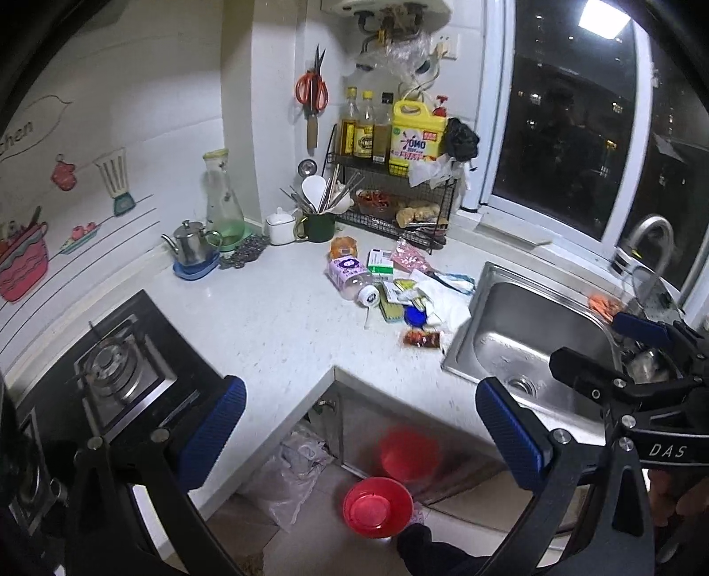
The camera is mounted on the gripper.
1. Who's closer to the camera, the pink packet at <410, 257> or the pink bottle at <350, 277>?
the pink bottle
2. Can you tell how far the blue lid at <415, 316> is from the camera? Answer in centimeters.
47 centimeters
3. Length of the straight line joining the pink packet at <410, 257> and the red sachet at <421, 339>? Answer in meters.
0.22 meters
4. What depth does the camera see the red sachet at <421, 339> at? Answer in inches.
18 inches
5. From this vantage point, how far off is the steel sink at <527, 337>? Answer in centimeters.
66 centimeters
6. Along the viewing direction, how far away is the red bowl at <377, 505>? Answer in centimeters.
78 centimeters
